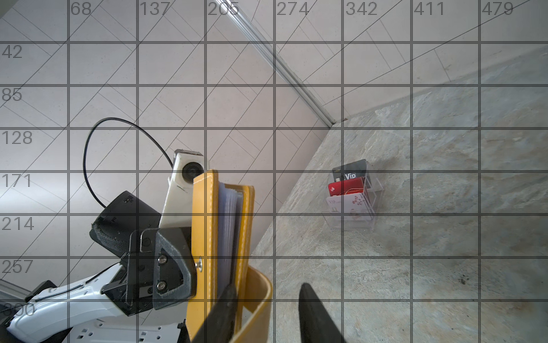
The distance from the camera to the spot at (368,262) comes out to 34.0 centimeters.
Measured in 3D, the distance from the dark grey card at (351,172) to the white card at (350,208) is 7.4 centimeters.
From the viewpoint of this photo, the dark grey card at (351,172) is 42.2 centimeters away.
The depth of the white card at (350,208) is 40.3 centimeters.
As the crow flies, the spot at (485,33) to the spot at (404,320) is 50.5 centimeters.
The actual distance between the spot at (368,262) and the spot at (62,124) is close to 85.2 centimeters.
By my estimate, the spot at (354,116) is 71.9 centimeters from the camera.
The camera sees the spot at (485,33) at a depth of 36.5 centimeters.
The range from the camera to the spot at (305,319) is 7.4 centimeters.
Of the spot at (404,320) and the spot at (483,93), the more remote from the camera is the spot at (483,93).
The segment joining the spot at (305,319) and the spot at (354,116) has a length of 77.5 centimeters.
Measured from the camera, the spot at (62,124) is 56.0 centimeters away.
